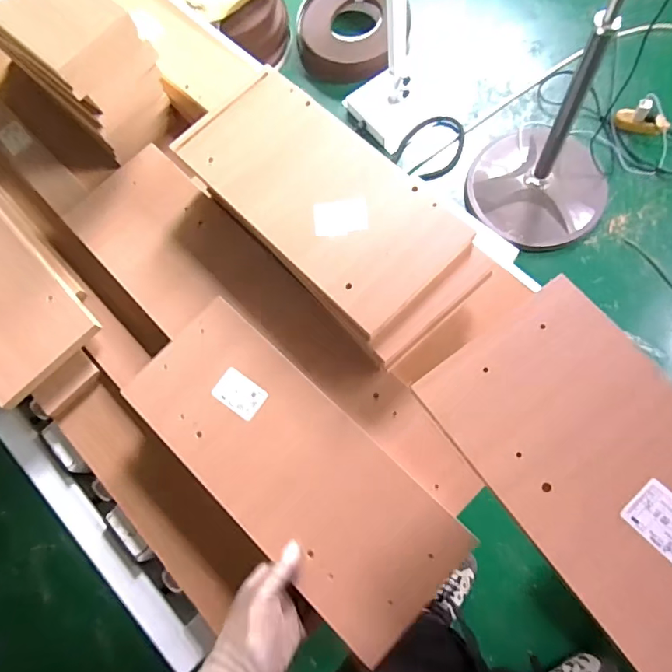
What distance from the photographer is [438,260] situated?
0.55 meters

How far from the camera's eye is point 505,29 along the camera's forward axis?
1834 millimetres

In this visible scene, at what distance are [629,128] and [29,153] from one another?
1642mm

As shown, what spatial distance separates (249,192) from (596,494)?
502 mm

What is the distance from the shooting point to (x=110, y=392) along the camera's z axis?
67.8cm

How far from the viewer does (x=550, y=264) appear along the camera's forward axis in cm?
145.9

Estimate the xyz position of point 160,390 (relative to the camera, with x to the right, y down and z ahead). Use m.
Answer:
(-0.217, 0.068, 0.601)

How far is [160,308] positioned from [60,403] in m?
0.20

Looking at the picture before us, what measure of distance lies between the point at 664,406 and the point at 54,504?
741mm

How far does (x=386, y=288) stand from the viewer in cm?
54.9

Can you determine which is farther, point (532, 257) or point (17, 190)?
point (532, 257)

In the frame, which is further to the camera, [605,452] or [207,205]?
[207,205]

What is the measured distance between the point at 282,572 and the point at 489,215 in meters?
1.27

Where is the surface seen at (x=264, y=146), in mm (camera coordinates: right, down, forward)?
(-91, -244, 633)

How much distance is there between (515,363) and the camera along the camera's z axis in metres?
0.40

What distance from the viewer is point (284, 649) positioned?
472 mm

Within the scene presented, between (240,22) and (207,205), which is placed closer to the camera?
(207,205)

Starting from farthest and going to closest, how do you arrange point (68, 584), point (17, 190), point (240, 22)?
point (240, 22), point (68, 584), point (17, 190)

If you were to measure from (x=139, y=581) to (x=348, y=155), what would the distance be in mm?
621

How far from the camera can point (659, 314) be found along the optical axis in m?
1.38

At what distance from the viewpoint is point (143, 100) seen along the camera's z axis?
29.49 inches

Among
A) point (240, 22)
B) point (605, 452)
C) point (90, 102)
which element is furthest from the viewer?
point (240, 22)

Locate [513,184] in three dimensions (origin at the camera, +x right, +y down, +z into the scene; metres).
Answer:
(0.567, -0.480, 1.515)
